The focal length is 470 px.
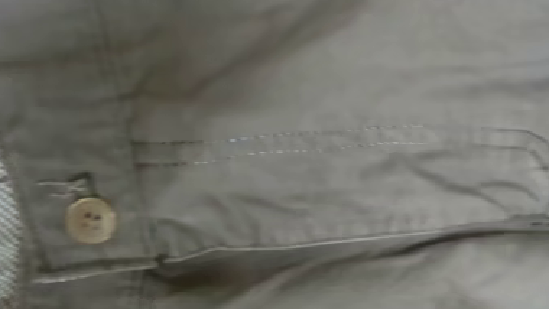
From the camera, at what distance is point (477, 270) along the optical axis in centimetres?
18.9

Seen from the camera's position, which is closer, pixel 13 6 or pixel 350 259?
pixel 13 6

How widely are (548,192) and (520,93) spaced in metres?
0.044

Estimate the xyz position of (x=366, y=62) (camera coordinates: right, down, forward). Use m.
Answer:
(0.035, -0.035, 0.177)

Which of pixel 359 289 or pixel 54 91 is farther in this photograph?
pixel 359 289

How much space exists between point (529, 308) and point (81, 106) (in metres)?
0.198

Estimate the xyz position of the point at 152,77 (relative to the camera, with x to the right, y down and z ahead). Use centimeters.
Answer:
(-4.1, -2.6, 17.0)

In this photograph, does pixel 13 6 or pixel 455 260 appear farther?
pixel 455 260

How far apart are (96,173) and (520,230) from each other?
0.169 meters

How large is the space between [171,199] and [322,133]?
60mm

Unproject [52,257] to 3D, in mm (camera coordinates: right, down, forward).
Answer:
(-77, 37, 175)

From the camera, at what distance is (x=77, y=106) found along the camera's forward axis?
0.169 meters

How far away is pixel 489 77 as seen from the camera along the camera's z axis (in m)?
0.180

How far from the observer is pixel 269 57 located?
0.571 feet

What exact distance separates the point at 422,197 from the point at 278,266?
0.210 feet

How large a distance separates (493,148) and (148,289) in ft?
0.481

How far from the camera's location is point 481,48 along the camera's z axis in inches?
7.02

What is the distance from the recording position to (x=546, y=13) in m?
0.178

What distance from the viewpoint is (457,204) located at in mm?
184

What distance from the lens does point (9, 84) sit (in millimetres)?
166

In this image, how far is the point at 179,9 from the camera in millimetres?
168
